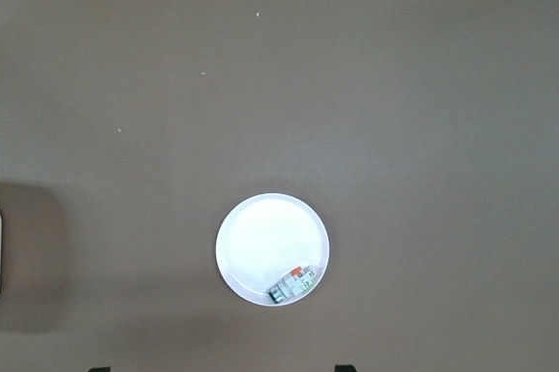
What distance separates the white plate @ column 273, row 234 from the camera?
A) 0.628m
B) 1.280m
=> A
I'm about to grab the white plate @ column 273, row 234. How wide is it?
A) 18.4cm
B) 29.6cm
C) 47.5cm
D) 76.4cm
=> A
